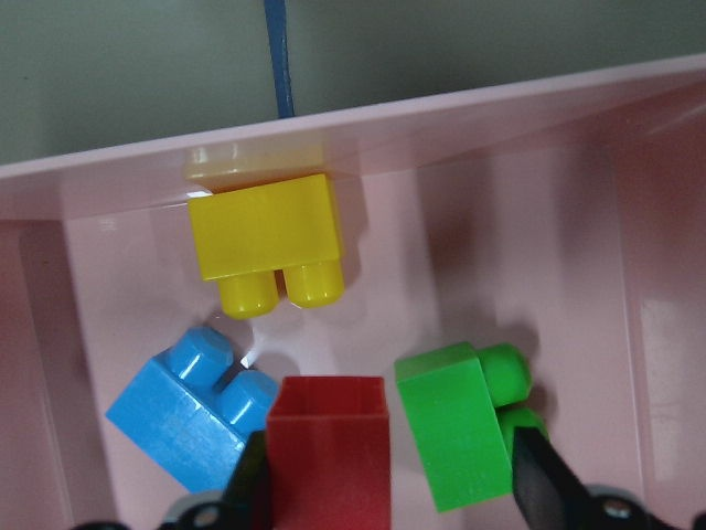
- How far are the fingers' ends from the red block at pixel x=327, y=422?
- 0.028 m
